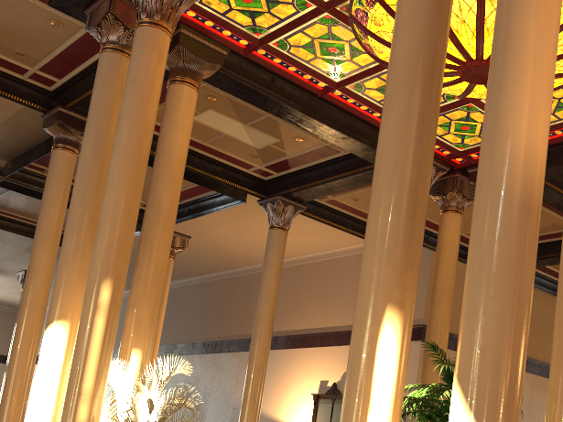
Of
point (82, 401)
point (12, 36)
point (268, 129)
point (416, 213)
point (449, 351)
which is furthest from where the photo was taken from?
point (449, 351)

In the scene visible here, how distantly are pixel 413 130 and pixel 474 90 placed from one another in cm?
480

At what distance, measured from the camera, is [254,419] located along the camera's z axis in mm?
13413

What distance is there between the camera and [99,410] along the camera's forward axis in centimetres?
746

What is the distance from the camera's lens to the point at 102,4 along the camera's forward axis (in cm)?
925

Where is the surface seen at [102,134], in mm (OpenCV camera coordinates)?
(-1869, -773, 8906)

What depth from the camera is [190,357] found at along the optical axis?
22.6 m

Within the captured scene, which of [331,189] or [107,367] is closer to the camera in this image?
[107,367]

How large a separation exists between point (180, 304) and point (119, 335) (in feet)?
12.4

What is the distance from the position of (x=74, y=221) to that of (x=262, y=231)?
9745 millimetres

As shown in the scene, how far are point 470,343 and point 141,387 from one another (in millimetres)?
4616

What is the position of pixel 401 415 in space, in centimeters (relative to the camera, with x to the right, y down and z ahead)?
(69, 115, 437)

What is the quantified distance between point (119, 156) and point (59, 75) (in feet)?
14.6

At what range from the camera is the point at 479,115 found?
36.0 feet

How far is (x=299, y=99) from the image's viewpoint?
11.1 metres

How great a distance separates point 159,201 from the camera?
9.19 metres

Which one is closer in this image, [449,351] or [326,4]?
[326,4]

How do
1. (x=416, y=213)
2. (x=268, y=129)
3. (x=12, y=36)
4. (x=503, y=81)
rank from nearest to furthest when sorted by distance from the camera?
(x=503, y=81) < (x=416, y=213) < (x=12, y=36) < (x=268, y=129)

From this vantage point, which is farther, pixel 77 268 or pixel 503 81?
pixel 77 268

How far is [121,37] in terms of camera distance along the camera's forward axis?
9216 mm

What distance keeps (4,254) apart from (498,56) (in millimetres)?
22277

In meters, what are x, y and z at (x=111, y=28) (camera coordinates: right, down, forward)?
(-1.81, -1.89, 9.20)

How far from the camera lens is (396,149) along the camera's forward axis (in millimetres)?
4755
